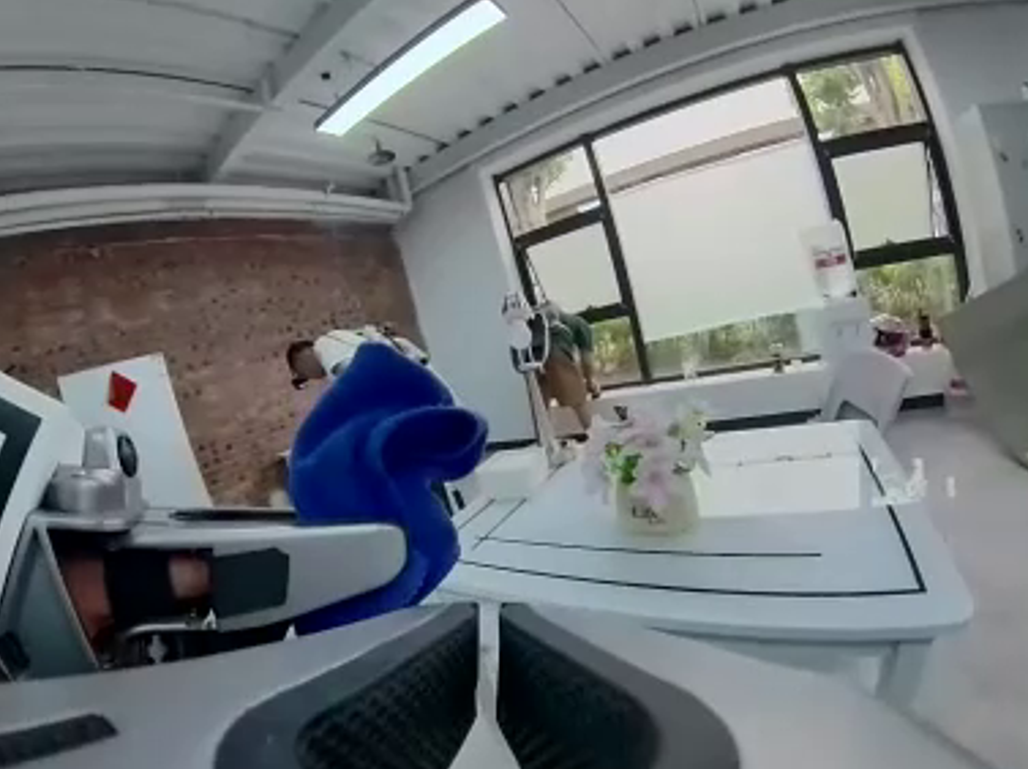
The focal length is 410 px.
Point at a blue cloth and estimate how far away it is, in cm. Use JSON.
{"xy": [374, 475], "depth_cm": 16.1}
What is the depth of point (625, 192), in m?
3.093
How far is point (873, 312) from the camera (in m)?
2.375
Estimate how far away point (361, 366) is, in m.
0.174
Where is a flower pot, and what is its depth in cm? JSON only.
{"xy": [653, 470], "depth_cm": 51.5}
